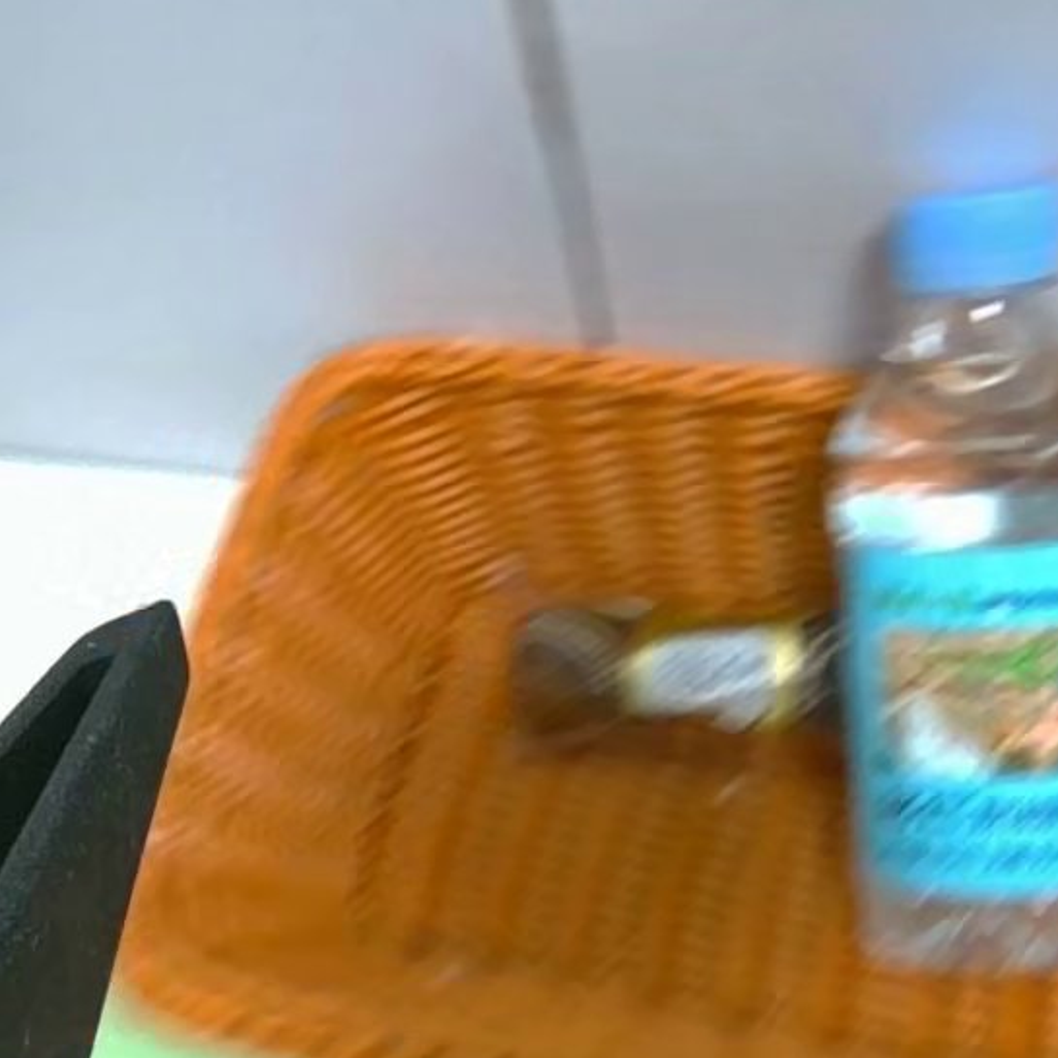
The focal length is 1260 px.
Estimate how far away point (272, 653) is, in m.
0.340
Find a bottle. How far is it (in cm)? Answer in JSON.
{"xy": [981, 428], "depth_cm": 28.5}
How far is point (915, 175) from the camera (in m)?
0.282
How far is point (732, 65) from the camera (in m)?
0.268
